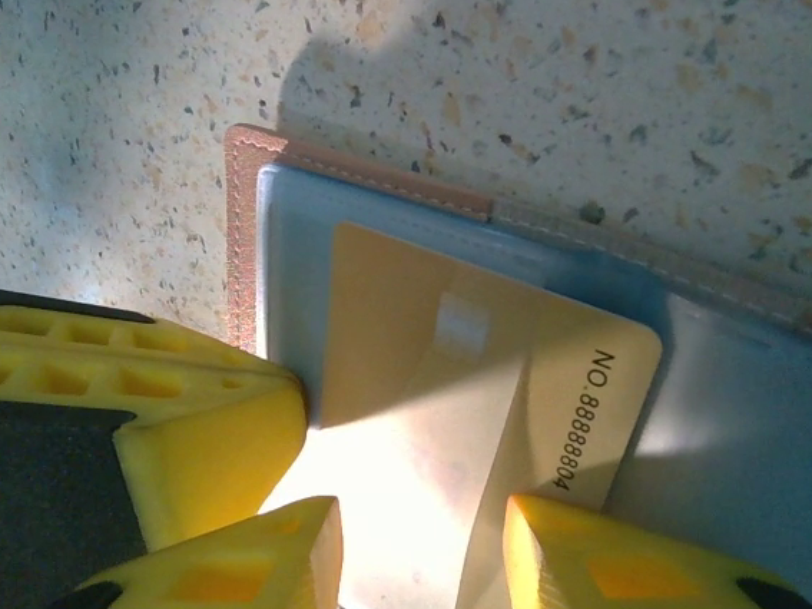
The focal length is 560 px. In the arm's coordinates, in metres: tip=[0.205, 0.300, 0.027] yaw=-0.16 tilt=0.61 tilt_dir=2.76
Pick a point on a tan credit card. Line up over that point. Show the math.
Tan credit card: at (479, 387)
Where the gripper would land: (449, 498)
Error right in the picture: about 0.006 m
Error up in the picture: about 0.024 m
Picture right, in the arm's axes = (cos(yaw), sin(yaw)) = (cos(-0.16), sin(-0.16)) = (0.987, -0.159)
Picture up, in the arm's axes = (-sin(yaw), cos(yaw)) = (0.159, 0.987)
Move = error right * picture right + error up * picture up = 0.006 * (0.987, -0.159) + 0.024 * (0.159, 0.987) = (0.010, 0.023) m
Goal = tip + move = (0.205, 0.300) + (0.010, 0.023) = (0.215, 0.323) m
Distance to move = sqrt(0.010^2 + 0.023^2) = 0.025 m
Lined up before the move (within 0.02 m)? 0.025 >= 0.02, so no
